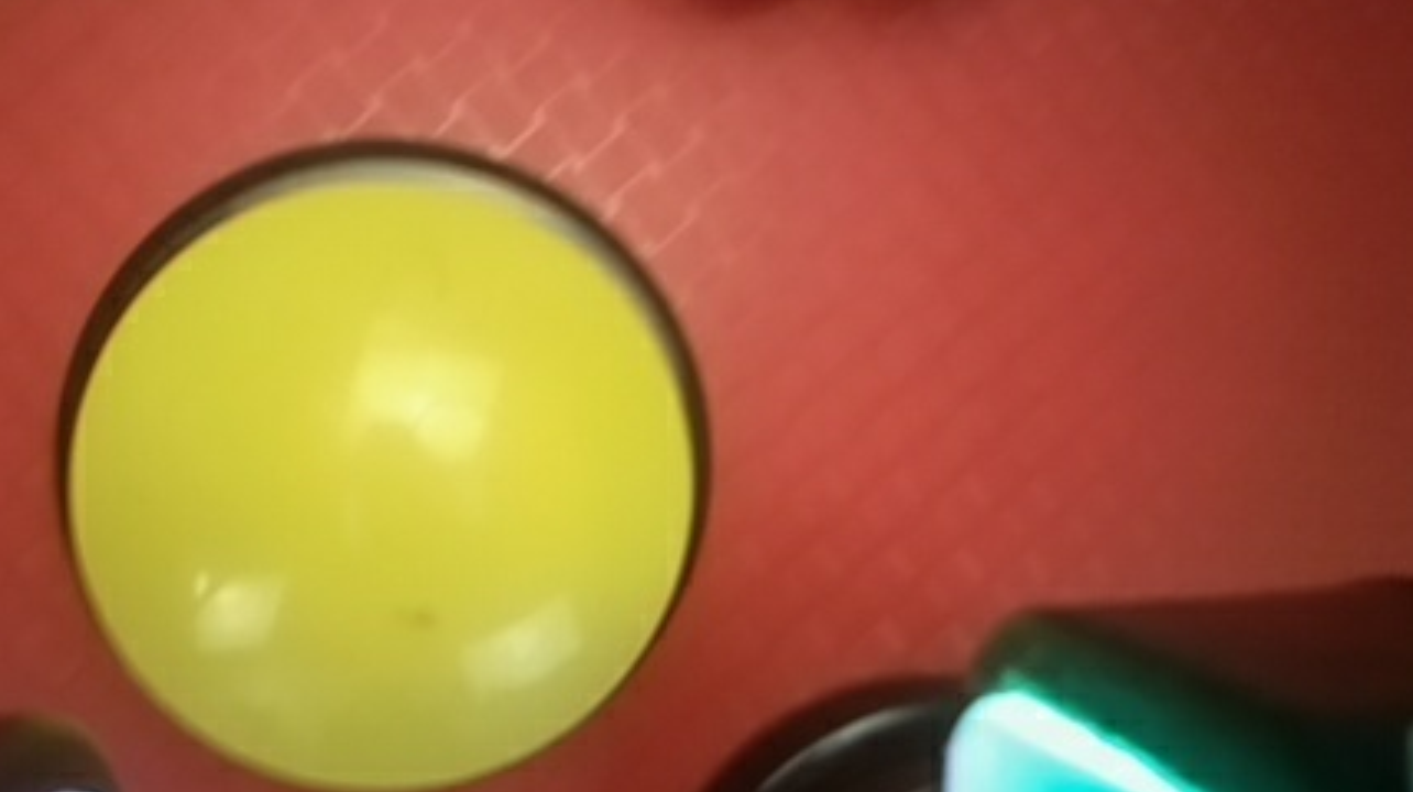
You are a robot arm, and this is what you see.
The distance between the lens and the yellow button at (384,450) is 120 mm.
A gripper closing on the yellow button at (384,450) needs an opening of about 73 mm.
